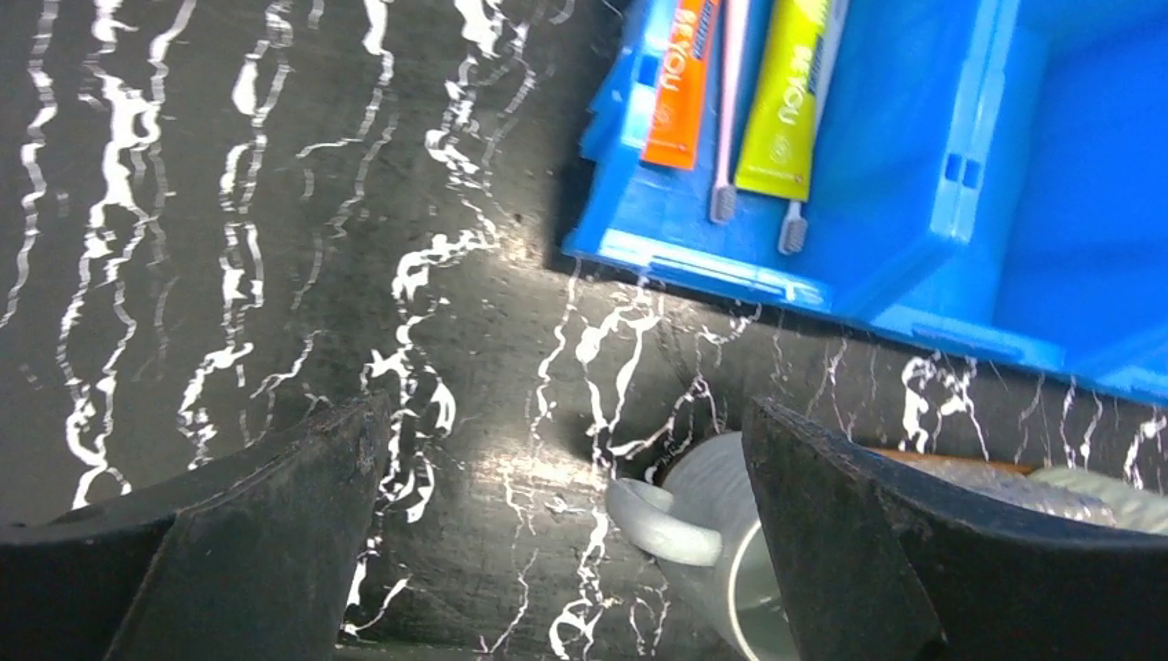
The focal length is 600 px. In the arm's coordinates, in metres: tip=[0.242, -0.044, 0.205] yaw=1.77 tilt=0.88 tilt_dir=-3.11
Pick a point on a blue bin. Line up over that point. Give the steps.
Blue bin: pixel (984, 254)
Going straight down, the gripper lands at: (502, 364)
Offset right in the image ≈ 0.312 m
Offset up in the image ≈ 0.069 m
Image right, in the arm's axes = (cos(yaw), sin(yaw)) = (cos(1.77), sin(1.77)) = (-0.198, 0.980)
Image up, in the arm's axes = (-sin(yaw), cos(yaw)) = (-0.980, -0.198)
Move = offset right · image right + offset up · image up = 0.312 · (-0.198, 0.980) + 0.069 · (-0.980, -0.198) = (-0.129, 0.292) m
Target = tip + move = (0.242, -0.044) + (-0.129, 0.292) = (0.113, 0.248) m
Length of the move = √((-0.129)² + 0.292²) = 0.319 m
Lined up before the move (within 0.02 m)? 0.319 ≥ 0.02, so no
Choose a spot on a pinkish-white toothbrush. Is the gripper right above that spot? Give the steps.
Pinkish-white toothbrush: pixel (732, 47)
Going straight down, the gripper lands at: (502, 364)
Offset right in the image ≈ 0.131 m
Offset up in the image ≈ 0.182 m
Image right, in the arm's axes = (cos(yaw), sin(yaw)) = (cos(1.77), sin(1.77)) = (-0.198, 0.980)
Image up, in the arm's axes = (-sin(yaw), cos(yaw)) = (-0.980, -0.198)
Move = offset right · image right + offset up · image up = 0.131 · (-0.198, 0.980) + 0.182 · (-0.980, -0.198) = (-0.204, 0.092) m
Target = tip + move = (0.242, -0.044) + (-0.204, 0.092) = (0.038, 0.048) m
Length of the move = √((-0.204)² + 0.092²) = 0.224 m
Lined up (within 0.02 m)? 0.224 ≥ 0.02, so no
